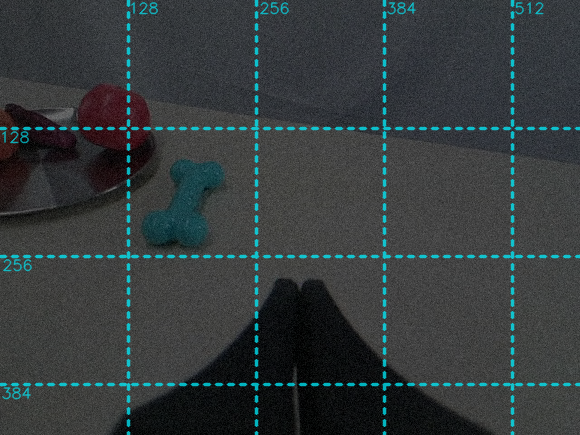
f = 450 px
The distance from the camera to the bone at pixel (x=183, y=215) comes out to 41.9 cm.
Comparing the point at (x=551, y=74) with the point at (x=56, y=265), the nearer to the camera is the point at (x=56, y=265).
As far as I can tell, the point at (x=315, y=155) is 60.4 cm from the camera.
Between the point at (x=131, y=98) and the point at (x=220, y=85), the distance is 57.7 cm.
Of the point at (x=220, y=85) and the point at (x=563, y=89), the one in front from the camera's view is the point at (x=563, y=89).
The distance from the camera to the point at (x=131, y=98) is 54.3 cm.
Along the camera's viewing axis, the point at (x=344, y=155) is 61.0 cm out.
